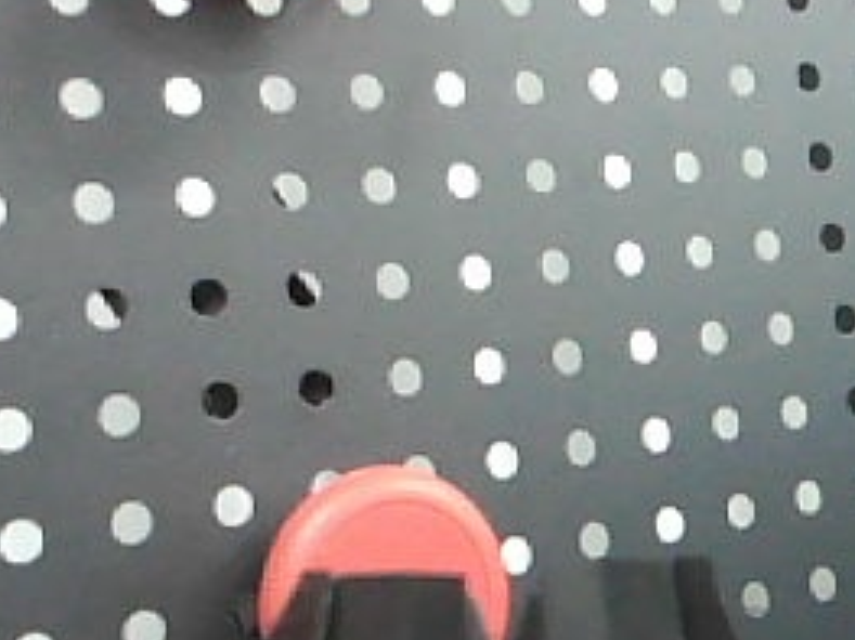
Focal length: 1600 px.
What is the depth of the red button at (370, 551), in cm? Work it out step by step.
Physical size ≈ 3.5 cm
Edge pixels: (270, 546), (500, 559)
Size in the image = sqrt((500 - 270)^2 + (559 - 546)^2) = 230 px
Distance from the camera = focal length * physical size / size in the image = 1600 * 3.5 / 230 = 24.3 cm
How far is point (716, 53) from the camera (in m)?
0.297
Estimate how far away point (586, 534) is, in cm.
27.0
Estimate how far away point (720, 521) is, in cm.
28.5
